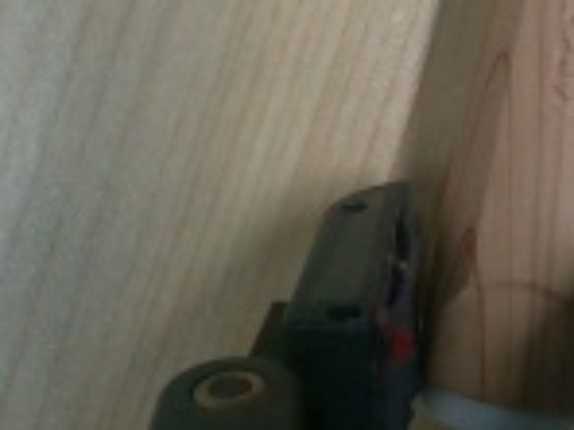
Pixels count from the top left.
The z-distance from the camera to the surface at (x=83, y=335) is 118 millimetres.
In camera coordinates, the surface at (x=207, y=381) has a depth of 74 millimetres.
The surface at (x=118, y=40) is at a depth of 111 millimetres.
